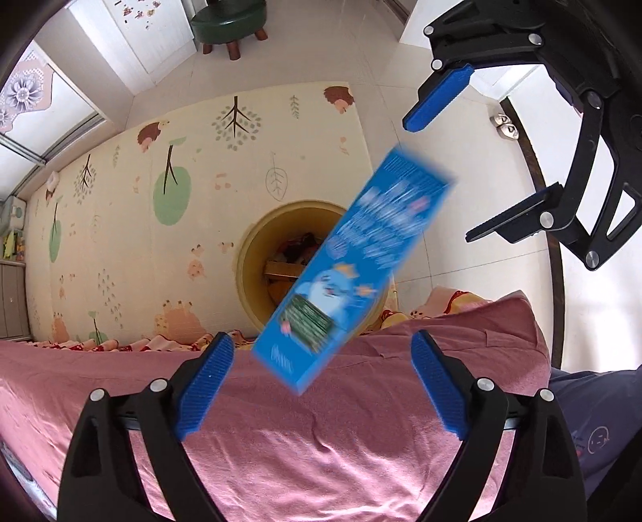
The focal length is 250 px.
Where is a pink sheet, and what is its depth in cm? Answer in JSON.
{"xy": [362, 446], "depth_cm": 18.7}
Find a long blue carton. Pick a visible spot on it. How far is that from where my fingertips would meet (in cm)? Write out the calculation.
Where the fingertips would meet: pixel (321, 332), depth ≈ 13.1 cm
Long blue carton: pixel (337, 288), depth ≈ 15.6 cm
Forward = object depth − fingertip depth = 15.6 − 13.1 = 2.5 cm
Right of the fingertips ≈ 1.0 cm
Down from the fingertips ≈ -2.2 cm
Straight-line distance = √(forward² + right² + down²) = √(2.5² + 1.0² + (-2.2)²) = 3.5 cm
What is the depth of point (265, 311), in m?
0.526
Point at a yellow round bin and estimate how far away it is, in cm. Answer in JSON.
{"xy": [288, 221], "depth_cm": 50.9}
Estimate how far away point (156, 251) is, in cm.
67.3
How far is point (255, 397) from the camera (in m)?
0.233
